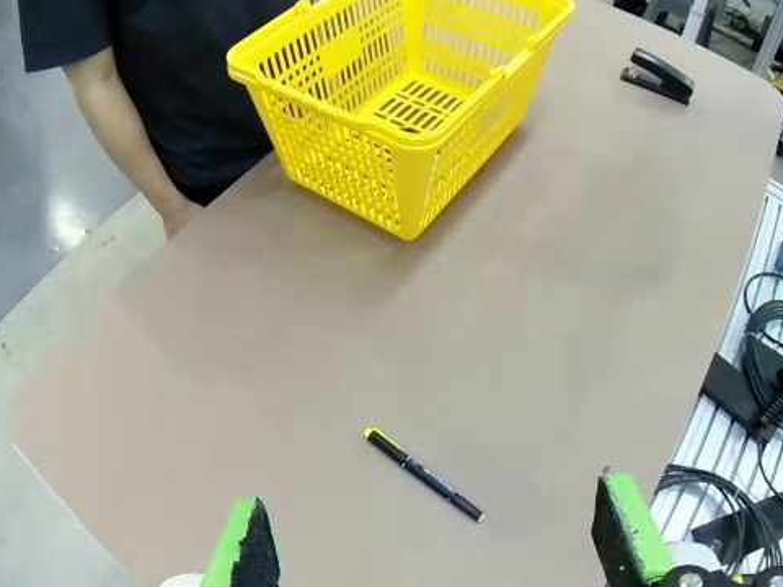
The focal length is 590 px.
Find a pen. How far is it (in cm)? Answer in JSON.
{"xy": [423, 475], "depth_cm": 51.9}
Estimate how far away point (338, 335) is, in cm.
60.4
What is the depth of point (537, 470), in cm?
52.8
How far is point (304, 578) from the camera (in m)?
0.48
